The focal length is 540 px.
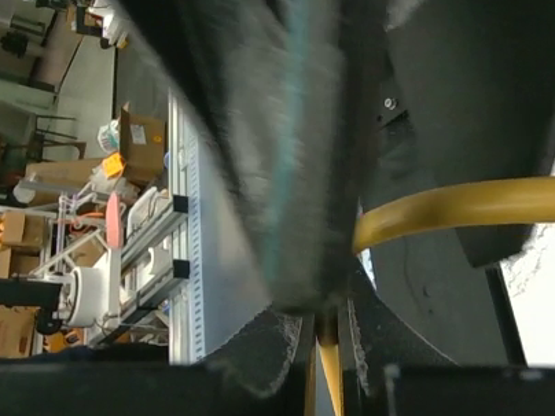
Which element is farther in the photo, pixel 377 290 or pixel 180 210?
pixel 180 210

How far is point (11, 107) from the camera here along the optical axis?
528.2 cm

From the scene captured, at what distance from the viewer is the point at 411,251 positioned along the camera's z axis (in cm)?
44.4

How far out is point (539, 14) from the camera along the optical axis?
8.5 centimetres

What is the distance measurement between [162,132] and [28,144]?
2.308 m

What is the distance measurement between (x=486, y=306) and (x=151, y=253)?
653 millimetres

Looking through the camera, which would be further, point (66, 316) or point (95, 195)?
point (95, 195)

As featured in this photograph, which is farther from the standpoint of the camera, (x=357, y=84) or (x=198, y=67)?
(x=198, y=67)

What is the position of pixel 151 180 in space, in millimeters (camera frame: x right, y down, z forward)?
(-764, -172, 3403)

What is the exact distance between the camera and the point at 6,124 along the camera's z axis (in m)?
5.180

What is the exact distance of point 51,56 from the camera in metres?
5.594

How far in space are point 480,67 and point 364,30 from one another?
0.049 metres

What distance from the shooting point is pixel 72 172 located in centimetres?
384.6

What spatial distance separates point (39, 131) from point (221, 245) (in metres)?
5.111

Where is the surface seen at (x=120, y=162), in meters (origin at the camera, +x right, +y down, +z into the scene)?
(-0.939, -0.276, 3.350)

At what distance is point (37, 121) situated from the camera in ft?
17.630

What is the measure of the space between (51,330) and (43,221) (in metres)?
2.666

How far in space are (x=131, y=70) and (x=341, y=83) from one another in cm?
477.8

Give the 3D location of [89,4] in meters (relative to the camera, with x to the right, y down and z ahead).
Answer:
(-0.465, -0.509, 1.377)

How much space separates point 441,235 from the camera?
1.375 feet

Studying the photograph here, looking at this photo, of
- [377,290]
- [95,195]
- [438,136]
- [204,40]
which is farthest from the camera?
[95,195]

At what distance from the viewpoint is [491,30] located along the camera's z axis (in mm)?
93

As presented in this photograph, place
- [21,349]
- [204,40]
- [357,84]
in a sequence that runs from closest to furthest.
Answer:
1. [357,84]
2. [204,40]
3. [21,349]
